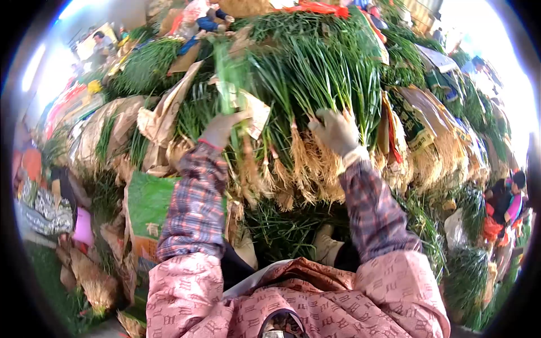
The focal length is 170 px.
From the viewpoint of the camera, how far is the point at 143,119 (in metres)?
0.515

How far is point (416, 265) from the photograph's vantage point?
0.180 meters

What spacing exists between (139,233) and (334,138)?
90.7 centimetres

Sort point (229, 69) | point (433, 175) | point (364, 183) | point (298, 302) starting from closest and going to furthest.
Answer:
point (298, 302) < point (364, 183) < point (229, 69) < point (433, 175)

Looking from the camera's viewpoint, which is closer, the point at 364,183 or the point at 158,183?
the point at 364,183

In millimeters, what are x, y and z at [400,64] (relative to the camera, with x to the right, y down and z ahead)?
(915, -779, 857)

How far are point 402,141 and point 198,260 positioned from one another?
2.664ft

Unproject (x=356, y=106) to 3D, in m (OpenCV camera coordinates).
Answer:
(0.298, -0.235, 0.566)

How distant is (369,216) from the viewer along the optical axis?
29.8 cm

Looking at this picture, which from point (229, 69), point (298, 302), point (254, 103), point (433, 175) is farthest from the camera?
point (433, 175)

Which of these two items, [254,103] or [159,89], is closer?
[254,103]

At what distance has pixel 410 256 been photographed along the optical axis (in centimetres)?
19.9

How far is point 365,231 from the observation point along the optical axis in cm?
28.5

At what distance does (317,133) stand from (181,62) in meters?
1.204

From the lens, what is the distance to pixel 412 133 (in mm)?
707

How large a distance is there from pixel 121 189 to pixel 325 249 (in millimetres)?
1137

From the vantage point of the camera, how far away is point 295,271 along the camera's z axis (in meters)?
0.373

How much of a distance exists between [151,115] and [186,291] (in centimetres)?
70.6

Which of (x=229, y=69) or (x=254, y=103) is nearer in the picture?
(x=229, y=69)

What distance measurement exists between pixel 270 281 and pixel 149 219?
2.082ft

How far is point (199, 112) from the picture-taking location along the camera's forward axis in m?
0.672

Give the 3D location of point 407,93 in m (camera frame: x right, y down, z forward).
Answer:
(0.805, -0.471, 0.766)

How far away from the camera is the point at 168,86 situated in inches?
38.98
